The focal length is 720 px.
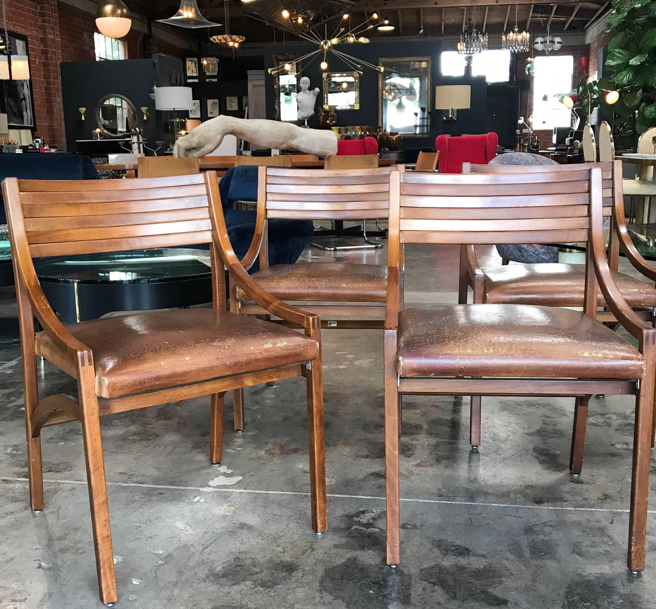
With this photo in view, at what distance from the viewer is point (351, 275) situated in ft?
7.38

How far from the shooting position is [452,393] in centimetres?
146

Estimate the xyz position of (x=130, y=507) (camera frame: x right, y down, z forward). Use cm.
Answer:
(-49, 50, 179)

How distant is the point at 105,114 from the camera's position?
1310 centimetres

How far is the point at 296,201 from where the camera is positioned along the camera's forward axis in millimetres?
2455

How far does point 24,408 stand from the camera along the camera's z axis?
241cm

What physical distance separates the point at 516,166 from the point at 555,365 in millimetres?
1049

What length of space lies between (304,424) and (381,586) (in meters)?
0.93

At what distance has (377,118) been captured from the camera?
14749 millimetres

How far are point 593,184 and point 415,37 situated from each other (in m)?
20.0

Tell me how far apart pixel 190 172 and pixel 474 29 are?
410 inches

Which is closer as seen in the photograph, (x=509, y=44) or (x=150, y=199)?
(x=150, y=199)

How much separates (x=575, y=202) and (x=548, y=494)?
29.1 inches

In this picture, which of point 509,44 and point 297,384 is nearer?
point 297,384

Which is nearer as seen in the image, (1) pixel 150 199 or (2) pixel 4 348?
(1) pixel 150 199

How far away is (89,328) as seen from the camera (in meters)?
1.65

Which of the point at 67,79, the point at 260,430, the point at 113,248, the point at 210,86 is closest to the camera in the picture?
the point at 113,248

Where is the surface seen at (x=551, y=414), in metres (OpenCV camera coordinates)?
(0.74, 0.37, 2.41)

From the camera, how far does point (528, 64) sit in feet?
64.1

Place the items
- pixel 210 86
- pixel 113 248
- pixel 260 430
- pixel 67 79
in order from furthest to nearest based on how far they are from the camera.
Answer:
1. pixel 210 86
2. pixel 67 79
3. pixel 260 430
4. pixel 113 248

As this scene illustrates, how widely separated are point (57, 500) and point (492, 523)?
1.08 m

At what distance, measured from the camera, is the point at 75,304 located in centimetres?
228

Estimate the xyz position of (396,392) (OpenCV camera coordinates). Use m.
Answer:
(0.14, 0.18, 1.47)
